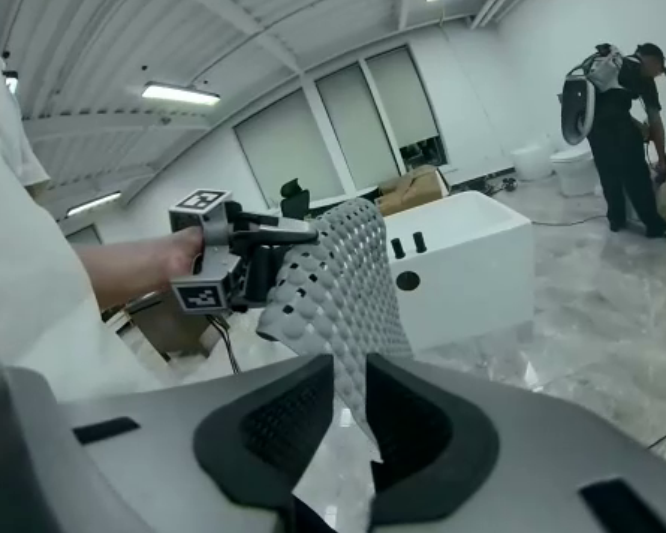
Hey, which is nearer the camera, the point at [409, 309] or the point at [361, 156]?
=> point at [409, 309]
Find the tub and give the pixel. It may not be in the frame, in which case answer N/A.
=> [464, 262]
What depth does the camera see the point at [234, 128] at (metres)? Just the number.
=> 3.53
Based on this photo, what's the distance between the mat at [335, 268] and the point at [217, 153] (metres)? Just the number. It may not be in the frame, in which case answer N/A.
=> 4.56
